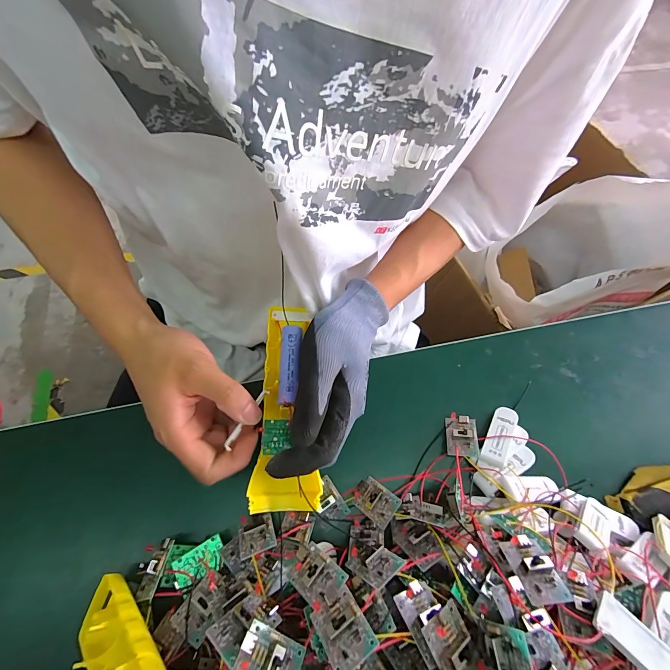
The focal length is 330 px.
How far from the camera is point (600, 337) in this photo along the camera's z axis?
0.352m

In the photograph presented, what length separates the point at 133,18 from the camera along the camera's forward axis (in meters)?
0.137

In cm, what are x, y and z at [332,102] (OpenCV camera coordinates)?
(-0.1, -11.9, 16.9)

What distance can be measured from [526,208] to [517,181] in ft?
0.100

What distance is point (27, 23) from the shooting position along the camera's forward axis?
0.490ft

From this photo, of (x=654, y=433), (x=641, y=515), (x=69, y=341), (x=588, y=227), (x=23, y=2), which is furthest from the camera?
(x=69, y=341)

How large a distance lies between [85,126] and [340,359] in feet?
0.704

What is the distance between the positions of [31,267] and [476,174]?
1553 mm

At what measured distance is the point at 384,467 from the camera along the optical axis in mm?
292

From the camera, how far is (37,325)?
3.672ft

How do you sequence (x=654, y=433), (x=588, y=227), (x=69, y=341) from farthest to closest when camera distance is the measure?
(x=69, y=341) > (x=588, y=227) > (x=654, y=433)

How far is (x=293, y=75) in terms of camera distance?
15.3cm

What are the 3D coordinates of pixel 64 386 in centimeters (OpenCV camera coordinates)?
(-84.4, 16.0, 102.9)

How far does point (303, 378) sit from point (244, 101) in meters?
0.163

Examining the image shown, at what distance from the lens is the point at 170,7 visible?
125 millimetres

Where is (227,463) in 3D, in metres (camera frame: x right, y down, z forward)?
(-0.076, 0.091, 0.235)

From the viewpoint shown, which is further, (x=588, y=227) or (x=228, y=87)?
(x=588, y=227)

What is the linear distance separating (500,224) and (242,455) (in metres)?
0.317

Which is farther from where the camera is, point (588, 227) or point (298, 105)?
point (588, 227)

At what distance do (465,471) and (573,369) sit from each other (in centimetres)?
15.9

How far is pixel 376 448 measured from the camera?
11.88 inches

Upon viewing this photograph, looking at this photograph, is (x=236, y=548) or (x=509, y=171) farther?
(x=509, y=171)

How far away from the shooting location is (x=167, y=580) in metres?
0.234
